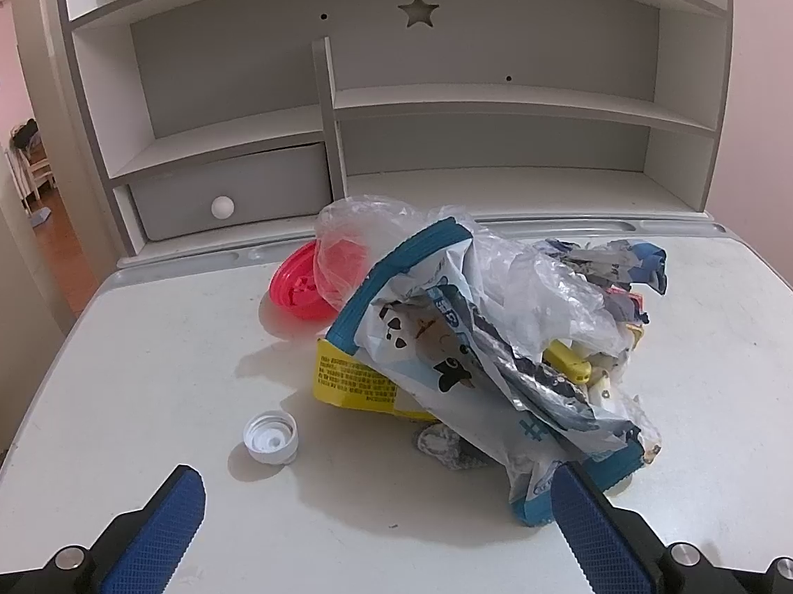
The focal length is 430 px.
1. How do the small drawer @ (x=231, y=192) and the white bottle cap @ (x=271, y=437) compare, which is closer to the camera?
The white bottle cap.
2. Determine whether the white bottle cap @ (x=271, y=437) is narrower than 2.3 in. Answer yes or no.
Yes.
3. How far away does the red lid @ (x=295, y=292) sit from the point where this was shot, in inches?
Approx. 13.1 in.
